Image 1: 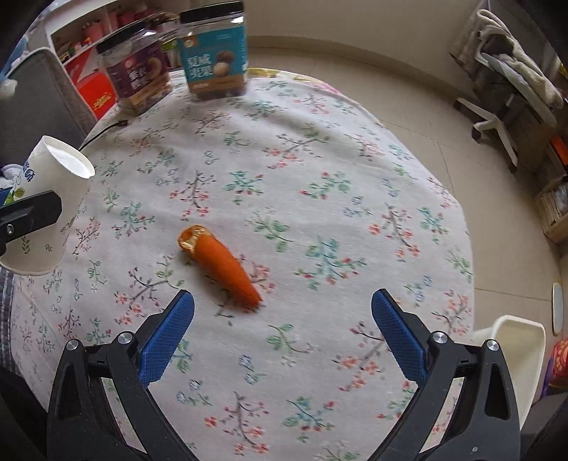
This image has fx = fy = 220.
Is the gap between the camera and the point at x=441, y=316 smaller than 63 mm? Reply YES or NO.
NO
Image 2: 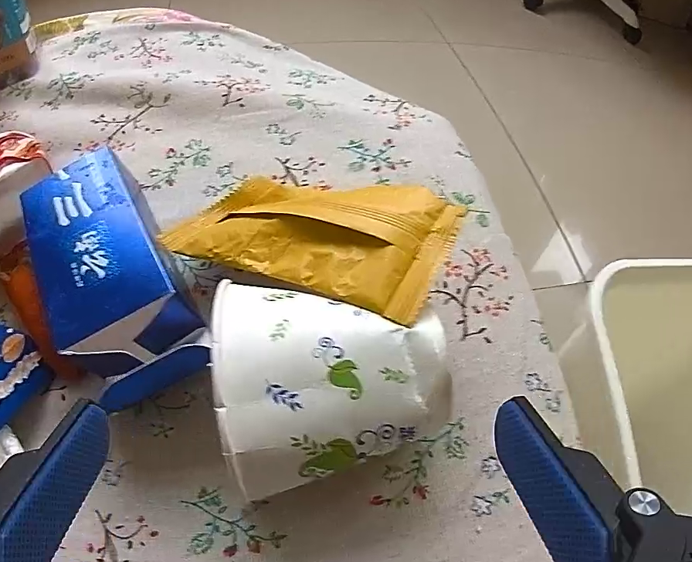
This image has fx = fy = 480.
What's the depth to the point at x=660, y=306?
~274 mm
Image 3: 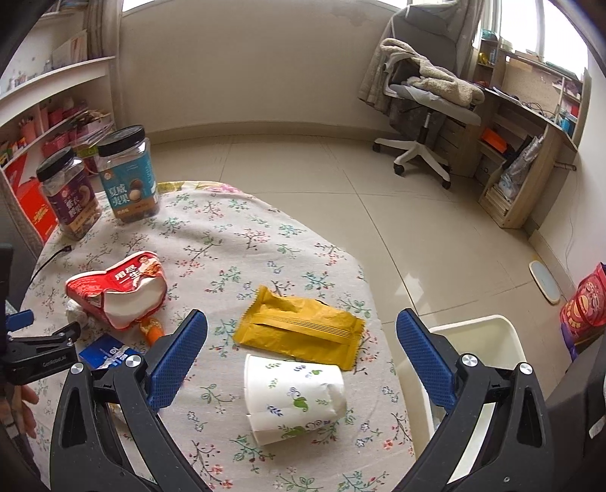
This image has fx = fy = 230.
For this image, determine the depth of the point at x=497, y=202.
~986 mm
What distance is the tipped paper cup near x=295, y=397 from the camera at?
~153 mm
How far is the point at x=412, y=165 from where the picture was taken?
~1325 mm
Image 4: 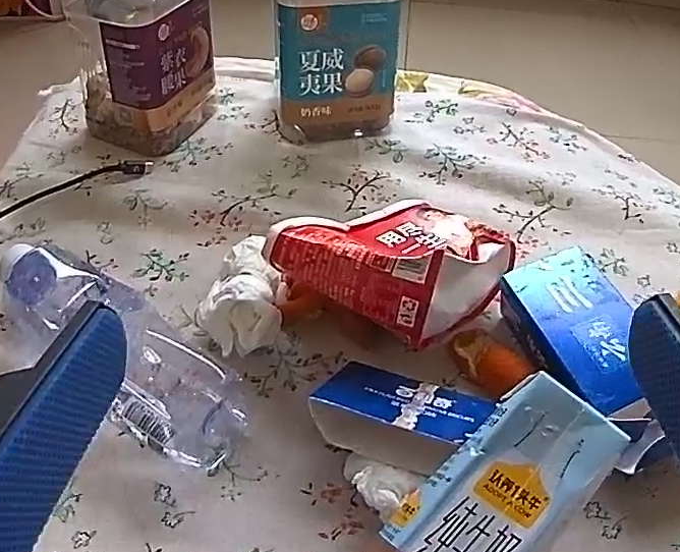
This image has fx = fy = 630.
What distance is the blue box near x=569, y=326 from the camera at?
~304 mm
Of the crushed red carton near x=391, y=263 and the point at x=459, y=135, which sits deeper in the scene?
The point at x=459, y=135
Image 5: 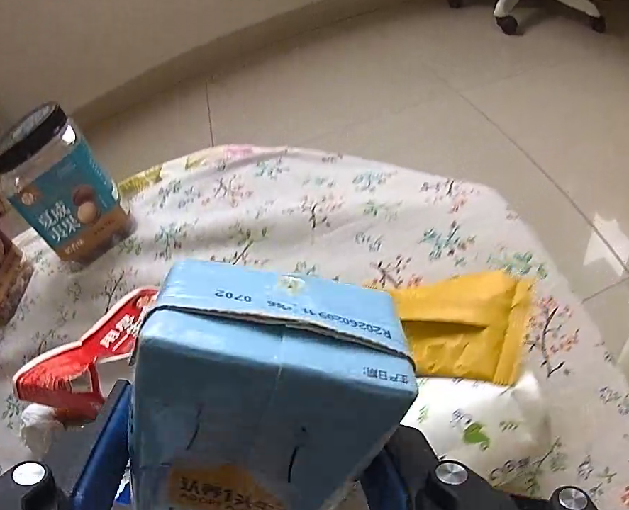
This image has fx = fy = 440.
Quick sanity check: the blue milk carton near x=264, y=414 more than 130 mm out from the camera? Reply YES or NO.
NO
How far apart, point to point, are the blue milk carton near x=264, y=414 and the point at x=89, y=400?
~205 mm
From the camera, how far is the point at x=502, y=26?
~1083 mm
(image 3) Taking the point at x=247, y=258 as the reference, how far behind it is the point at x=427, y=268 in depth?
~387 mm
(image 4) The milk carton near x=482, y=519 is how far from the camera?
~218 mm
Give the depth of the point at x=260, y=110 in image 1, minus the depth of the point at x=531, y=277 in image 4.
-75 mm
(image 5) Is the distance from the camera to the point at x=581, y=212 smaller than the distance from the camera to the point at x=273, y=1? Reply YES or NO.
YES
